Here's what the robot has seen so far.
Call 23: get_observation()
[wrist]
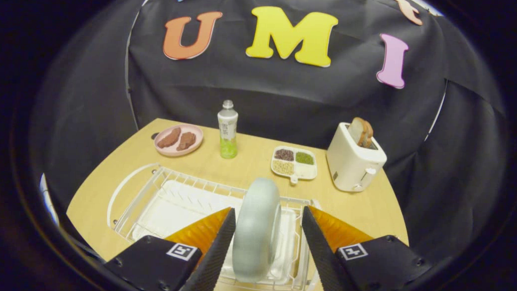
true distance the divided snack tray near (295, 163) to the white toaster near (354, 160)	22.3 cm
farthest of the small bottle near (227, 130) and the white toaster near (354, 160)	the small bottle
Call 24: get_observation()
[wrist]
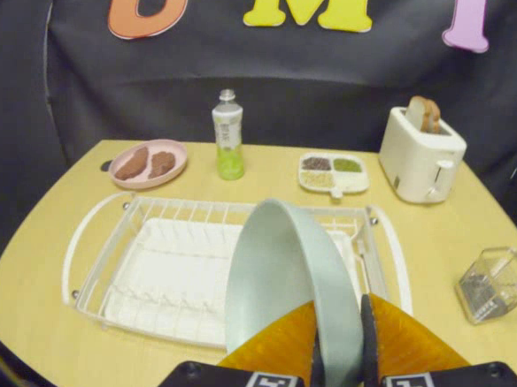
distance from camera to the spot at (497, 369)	4.5 cm
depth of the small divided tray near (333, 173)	65.3 cm
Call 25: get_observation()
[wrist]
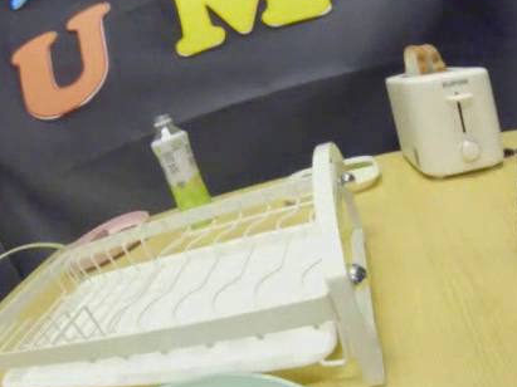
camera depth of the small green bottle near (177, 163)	67.0 cm
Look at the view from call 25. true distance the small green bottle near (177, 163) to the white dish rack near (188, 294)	32.5 cm
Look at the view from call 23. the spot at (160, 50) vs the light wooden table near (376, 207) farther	the spot at (160, 50)
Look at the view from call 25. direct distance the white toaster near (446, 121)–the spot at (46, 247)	103.6 cm
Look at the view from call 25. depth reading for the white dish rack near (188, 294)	40.3 cm
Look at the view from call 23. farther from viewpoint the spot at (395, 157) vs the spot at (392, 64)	the spot at (395, 157)
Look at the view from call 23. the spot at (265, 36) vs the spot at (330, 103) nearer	the spot at (265, 36)
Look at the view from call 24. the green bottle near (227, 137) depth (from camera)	60.9 cm
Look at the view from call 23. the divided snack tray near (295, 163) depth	56.4 cm
